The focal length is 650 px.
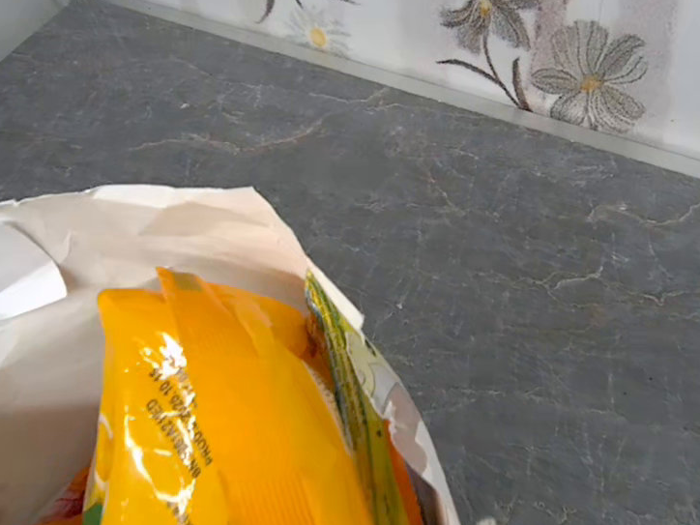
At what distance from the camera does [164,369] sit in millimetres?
215

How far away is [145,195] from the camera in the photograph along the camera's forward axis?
238 mm

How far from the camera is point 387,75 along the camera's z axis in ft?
2.07

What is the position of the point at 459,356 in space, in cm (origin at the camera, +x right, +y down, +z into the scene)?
(7.9, 6.0, 45.1)

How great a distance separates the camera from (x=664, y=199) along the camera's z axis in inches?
19.19

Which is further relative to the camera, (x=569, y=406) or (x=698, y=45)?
(x=698, y=45)

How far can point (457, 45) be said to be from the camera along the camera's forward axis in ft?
1.93

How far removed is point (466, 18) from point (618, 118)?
0.16 metres

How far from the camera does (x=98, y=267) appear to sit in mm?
252

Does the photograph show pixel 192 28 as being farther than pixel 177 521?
Yes

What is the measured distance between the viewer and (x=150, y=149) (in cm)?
61.8

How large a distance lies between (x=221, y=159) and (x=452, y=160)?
204 millimetres

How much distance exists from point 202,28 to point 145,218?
0.54 m

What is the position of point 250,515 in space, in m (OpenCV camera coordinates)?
(-0.025, 0.064, 0.185)

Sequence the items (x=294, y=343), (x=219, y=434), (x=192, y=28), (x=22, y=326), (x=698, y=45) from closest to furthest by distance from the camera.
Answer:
(x=219, y=434)
(x=294, y=343)
(x=22, y=326)
(x=698, y=45)
(x=192, y=28)

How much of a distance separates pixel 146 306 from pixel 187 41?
531mm

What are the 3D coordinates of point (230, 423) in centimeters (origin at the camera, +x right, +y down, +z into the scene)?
(-3.3, 4.3, 19.9)

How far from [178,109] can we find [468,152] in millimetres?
281

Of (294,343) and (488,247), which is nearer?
(294,343)

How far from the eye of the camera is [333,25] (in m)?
0.65

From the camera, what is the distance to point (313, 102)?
616 millimetres

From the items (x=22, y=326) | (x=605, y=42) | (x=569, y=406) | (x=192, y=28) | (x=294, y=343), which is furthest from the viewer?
(x=192, y=28)

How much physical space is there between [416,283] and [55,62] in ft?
1.53
